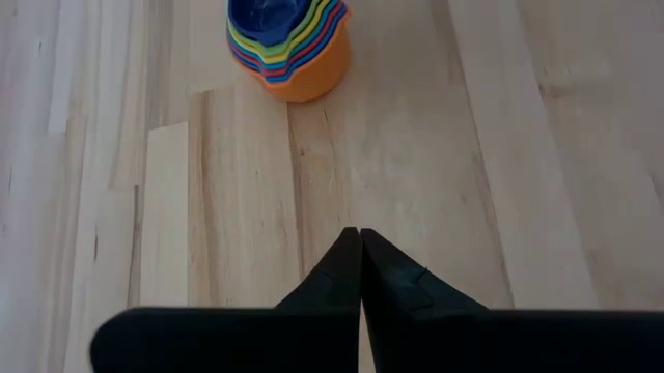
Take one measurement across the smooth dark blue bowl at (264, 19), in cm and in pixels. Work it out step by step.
Real span ≈ 4.3 cm
Edge pixels: (232, 23), (298, 23)
Span in the image = 298 - 232 = 66 px
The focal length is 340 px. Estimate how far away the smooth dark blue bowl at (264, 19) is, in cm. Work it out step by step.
Depth = focal length * real span / span in the image = 340 * 4.3 / 66 = 22.2 cm
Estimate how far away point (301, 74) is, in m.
0.226
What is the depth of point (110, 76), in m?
0.328
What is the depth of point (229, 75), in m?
0.296
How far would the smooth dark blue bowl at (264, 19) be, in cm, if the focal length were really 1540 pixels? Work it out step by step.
Depth = focal length * real span / span in the image = 1540 * 4.3 / 66 = 100.3 cm
